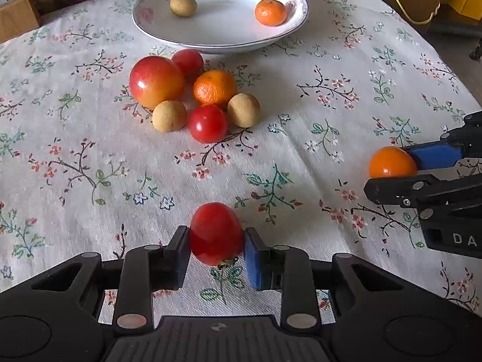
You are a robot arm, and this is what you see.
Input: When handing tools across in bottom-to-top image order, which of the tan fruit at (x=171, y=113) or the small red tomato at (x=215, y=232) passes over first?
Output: The small red tomato
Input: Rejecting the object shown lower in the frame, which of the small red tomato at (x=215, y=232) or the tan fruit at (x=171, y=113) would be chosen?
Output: The tan fruit
